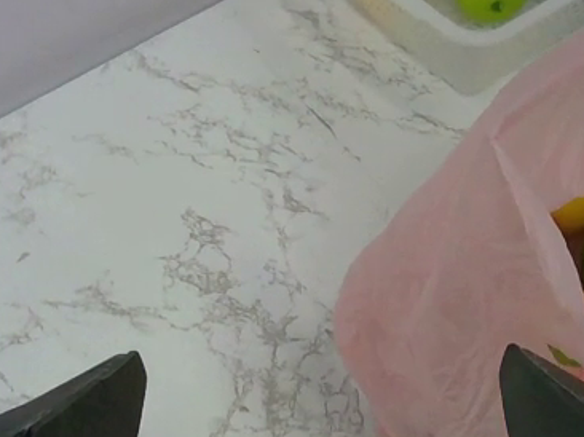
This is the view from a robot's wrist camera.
[request] I want to know how far the surface at [134, 377] is from the surface at [166, 123].
A) 12.0 centimeters
B) 24.8 centimeters
C) 51.0 centimeters
[reply] C) 51.0 centimeters
[request] Is the surface at [465, 431] at less than 47 centimeters from the camera?
A) Yes
B) No
[reply] A) Yes
[request] Find the depth of the surface at [134, 377].
A) 2.9 centimeters
B) 6.4 centimeters
C) 14.0 centimeters
D) 30.8 centimeters
[reply] C) 14.0 centimeters
[request] am i right that the surface at [80, 117] is further from camera than the surface at [230, 429]
A) No
B) Yes
[reply] B) Yes
[request] Please tell me the depth of the surface at [166, 123] as seen from the camera.
A) 397.6 centimeters
B) 62.7 centimeters
C) 116.0 centimeters
D) 214.8 centimeters
[reply] B) 62.7 centimeters
[request] Work out how far the surface at [51, 236] is from the surface at [465, 431].
A) 77.8 centimeters
B) 41.2 centimeters
C) 146.7 centimeters
D) 276.8 centimeters
[reply] B) 41.2 centimeters
[request] Find the distance between the surface at [66, 75] and the camera.
A) 133.8 centimeters
B) 68.5 centimeters
C) 35.1 centimeters
[reply] B) 68.5 centimeters
[request] For this image, determine the depth of the surface at [51, 236].
A) 57.4 centimeters
B) 12.7 centimeters
C) 121.7 centimeters
D) 27.0 centimeters
[reply] A) 57.4 centimeters
